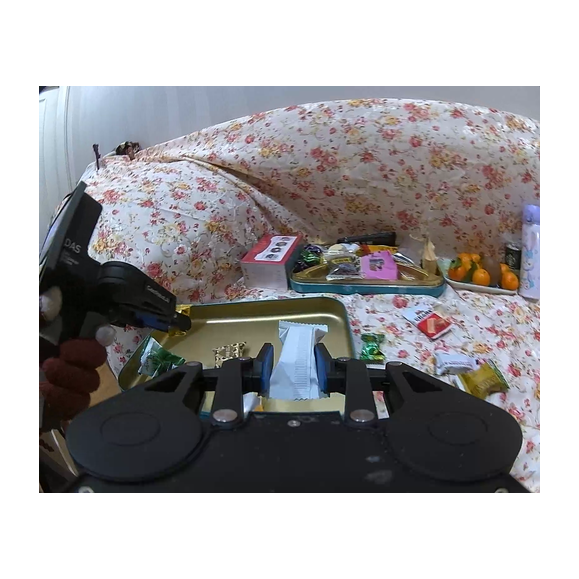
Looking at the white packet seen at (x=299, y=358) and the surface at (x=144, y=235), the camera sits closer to the white packet seen at (x=299, y=358).
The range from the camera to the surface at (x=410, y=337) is 30 cm.
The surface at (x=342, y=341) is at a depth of 31 cm.
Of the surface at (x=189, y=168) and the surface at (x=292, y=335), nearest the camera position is the surface at (x=292, y=335).
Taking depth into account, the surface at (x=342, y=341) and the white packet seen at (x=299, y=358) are 20 cm apart.
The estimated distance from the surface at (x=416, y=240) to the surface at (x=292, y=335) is 48 cm.
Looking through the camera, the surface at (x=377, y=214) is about 50 cm away.
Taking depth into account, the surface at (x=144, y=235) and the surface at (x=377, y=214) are 49 cm apart.
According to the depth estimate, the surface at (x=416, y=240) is 49 cm from the camera.
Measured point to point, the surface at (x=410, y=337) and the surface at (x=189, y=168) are 60 cm apart.
